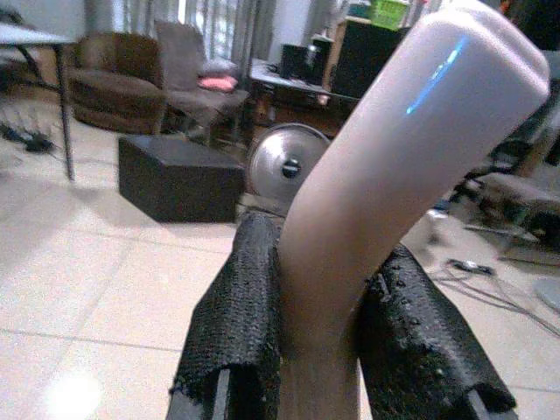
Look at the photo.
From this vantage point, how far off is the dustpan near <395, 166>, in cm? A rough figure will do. 6cm
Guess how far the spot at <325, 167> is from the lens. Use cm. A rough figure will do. 7cm
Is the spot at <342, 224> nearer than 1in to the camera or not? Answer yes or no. no
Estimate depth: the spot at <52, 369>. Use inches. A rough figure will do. 34in
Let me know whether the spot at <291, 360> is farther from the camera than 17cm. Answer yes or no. no
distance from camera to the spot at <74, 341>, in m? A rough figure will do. 0.94m
